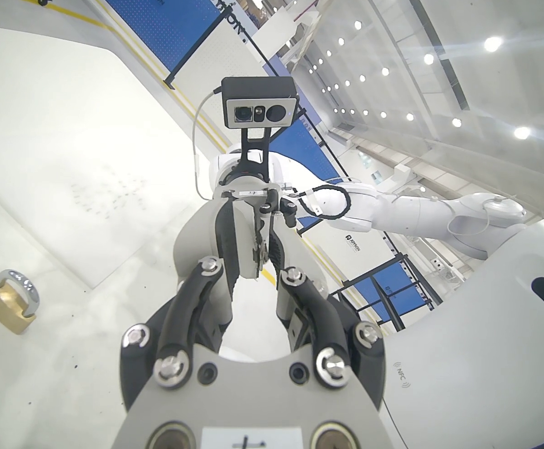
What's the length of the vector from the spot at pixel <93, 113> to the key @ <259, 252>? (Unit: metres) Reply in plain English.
The 3D distance between the spot at pixel <93, 113> and the key @ <259, 252> comes to 0.421 metres.
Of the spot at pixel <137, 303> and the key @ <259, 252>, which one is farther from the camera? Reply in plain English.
In this photo, of the key @ <259, 252> and the spot at pixel <137, 303>, the more distant one is the spot at pixel <137, 303>.
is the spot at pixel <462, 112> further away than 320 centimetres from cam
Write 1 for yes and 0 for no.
1
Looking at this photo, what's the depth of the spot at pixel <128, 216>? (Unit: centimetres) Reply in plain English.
The distance from the camera to the spot at pixel <128, 216> is 31.2 centimetres.
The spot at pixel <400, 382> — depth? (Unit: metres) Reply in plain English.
Looking through the camera, the spot at pixel <400, 382> is about 0.335 metres away.
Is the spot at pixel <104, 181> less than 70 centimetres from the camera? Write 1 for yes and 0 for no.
1
